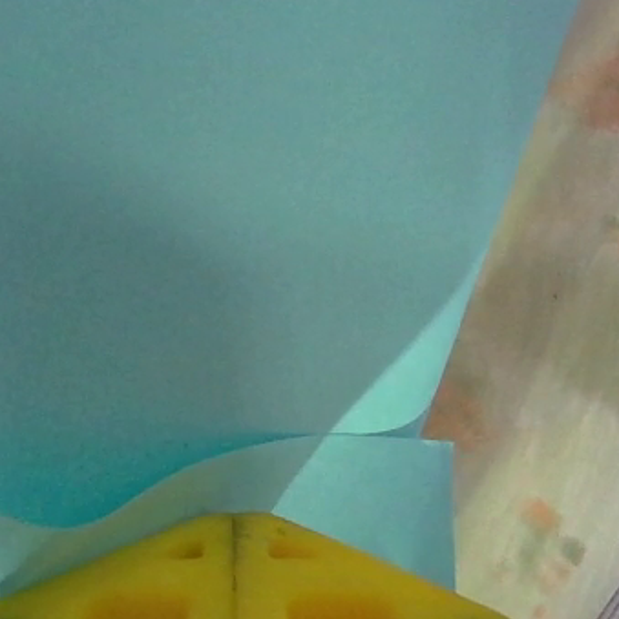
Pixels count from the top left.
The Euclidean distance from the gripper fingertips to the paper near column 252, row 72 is 5.5 centimeters.
